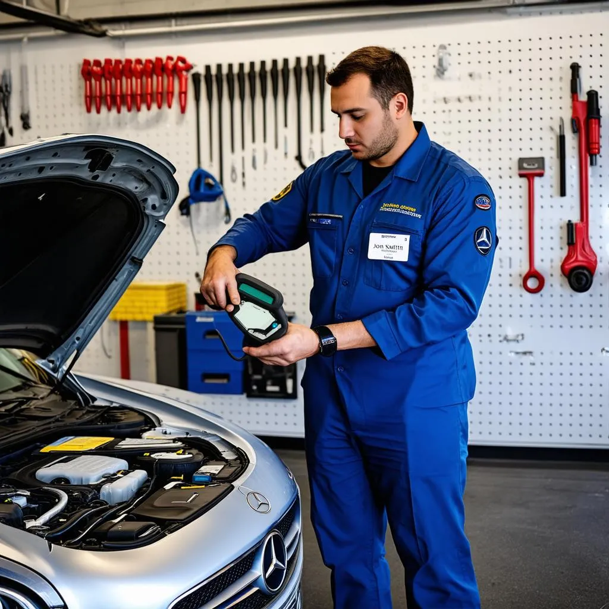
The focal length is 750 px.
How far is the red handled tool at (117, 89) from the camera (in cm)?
437.5
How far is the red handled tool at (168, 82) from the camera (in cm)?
433.2
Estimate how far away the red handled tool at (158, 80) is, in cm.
434.4
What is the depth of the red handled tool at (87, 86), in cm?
439.8
